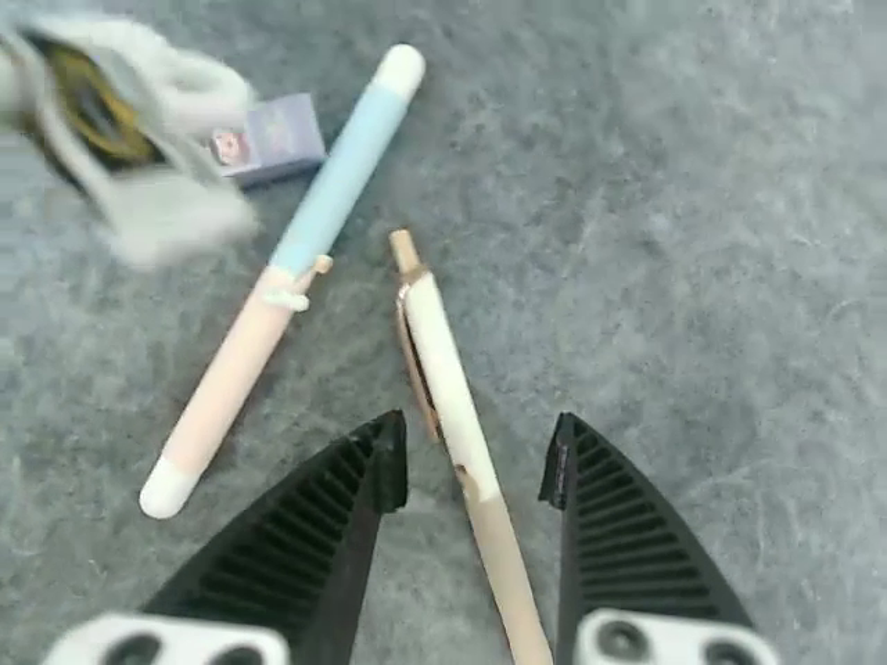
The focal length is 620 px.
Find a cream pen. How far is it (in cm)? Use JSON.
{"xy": [451, 402], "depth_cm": 18.1}
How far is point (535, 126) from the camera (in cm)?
19.9
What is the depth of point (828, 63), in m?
0.218
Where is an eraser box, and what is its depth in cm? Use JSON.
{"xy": [265, 139], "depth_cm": 16.8}
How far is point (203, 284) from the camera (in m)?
0.178
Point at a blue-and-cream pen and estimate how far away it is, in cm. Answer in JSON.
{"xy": [279, 277], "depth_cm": 17.1}
